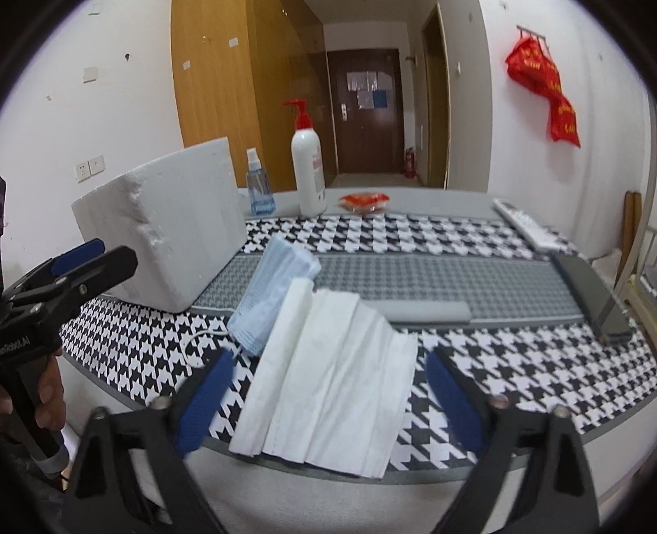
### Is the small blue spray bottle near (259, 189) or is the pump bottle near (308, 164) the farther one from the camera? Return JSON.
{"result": "small blue spray bottle"}

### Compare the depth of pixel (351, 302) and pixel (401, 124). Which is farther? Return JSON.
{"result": "pixel (401, 124)"}

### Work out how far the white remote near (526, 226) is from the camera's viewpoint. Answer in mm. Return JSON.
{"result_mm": 300}

